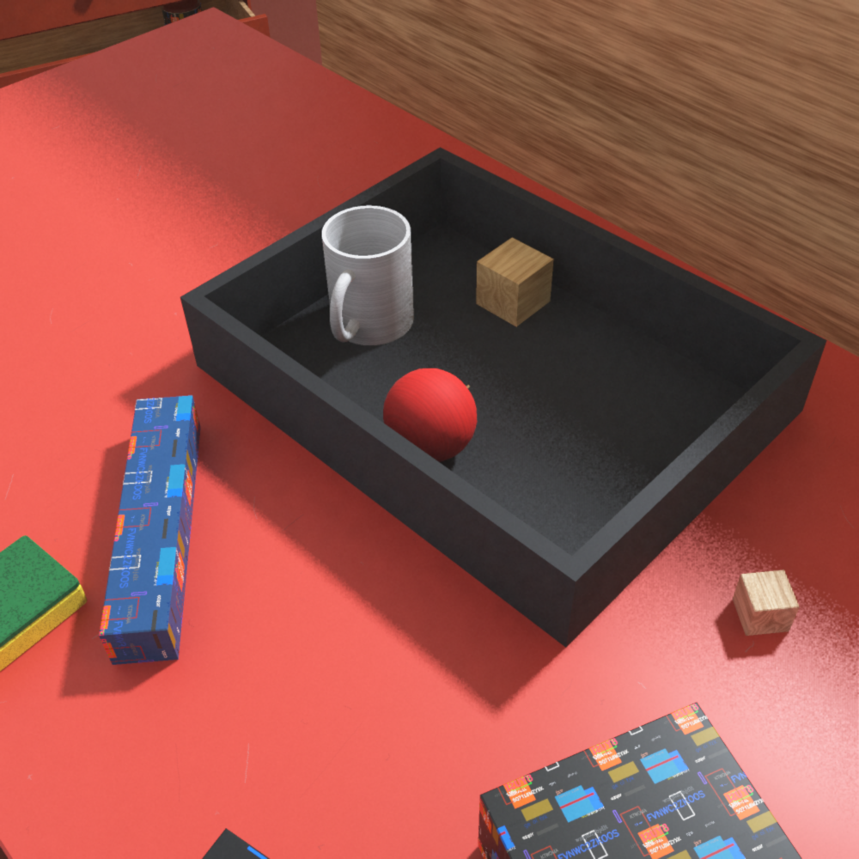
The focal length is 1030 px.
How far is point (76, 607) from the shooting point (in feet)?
2.315

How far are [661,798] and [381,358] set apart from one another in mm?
450

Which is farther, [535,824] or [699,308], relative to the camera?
[699,308]

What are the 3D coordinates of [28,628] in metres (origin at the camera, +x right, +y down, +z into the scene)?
(-0.263, 0.130, 0.679)

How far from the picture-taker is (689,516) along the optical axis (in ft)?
2.430

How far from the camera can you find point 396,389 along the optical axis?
2.497 feet

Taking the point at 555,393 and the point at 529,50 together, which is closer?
the point at 555,393

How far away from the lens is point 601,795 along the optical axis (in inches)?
21.32

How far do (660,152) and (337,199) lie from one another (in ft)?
1.219

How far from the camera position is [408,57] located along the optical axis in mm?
1389

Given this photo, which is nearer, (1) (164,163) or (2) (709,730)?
(2) (709,730)

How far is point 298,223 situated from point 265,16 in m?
1.008

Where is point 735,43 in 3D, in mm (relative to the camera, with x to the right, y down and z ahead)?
(298, -375, 1005)

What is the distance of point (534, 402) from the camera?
83.6 cm

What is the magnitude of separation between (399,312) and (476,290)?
9.5cm

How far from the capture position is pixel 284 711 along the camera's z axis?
0.654m

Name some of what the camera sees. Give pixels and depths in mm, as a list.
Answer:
- mug [368,278]: 835 mm
- box [152,534]: 707 mm

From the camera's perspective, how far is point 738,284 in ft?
3.809
